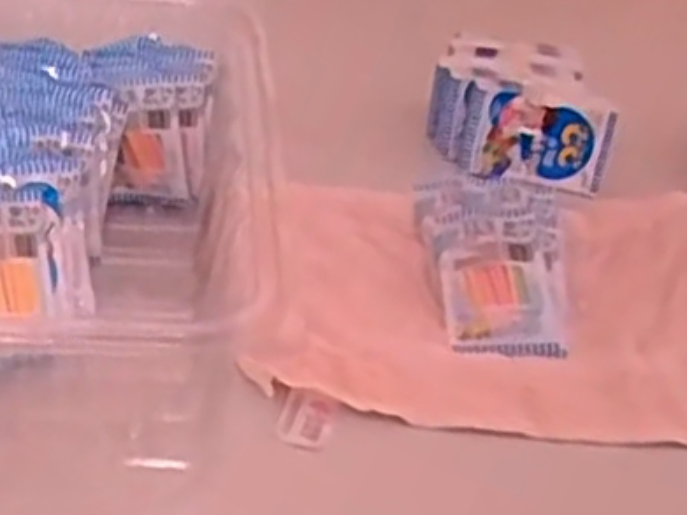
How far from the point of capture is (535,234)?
74.5cm

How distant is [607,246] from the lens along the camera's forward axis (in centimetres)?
77.8

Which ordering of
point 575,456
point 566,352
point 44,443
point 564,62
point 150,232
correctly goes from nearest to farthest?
point 44,443
point 575,456
point 566,352
point 150,232
point 564,62

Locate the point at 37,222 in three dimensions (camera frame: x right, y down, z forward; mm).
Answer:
(-181, -21, 648)

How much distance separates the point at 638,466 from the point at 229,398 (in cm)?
22.3

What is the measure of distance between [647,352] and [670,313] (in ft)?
0.136

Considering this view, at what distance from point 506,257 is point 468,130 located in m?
0.236

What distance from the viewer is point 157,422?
0.586 meters

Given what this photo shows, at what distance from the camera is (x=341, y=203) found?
753 mm

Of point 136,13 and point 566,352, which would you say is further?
point 136,13

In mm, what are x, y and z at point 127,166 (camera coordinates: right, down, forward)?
(-155, -66, 796)

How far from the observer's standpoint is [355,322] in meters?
0.698

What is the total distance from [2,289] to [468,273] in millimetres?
289

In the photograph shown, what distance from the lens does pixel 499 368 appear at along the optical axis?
0.685 metres

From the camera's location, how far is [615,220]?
0.789m

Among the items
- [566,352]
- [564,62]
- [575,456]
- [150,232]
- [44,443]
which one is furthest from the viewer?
[564,62]

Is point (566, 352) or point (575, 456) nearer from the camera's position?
point (575, 456)

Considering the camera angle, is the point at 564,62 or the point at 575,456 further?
the point at 564,62

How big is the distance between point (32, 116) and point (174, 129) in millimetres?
108

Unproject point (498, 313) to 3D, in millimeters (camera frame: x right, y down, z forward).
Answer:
(93, 35, 711)

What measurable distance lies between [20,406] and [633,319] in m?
0.387

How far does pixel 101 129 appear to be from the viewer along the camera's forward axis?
73.3cm

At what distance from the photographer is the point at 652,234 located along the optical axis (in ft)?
2.546
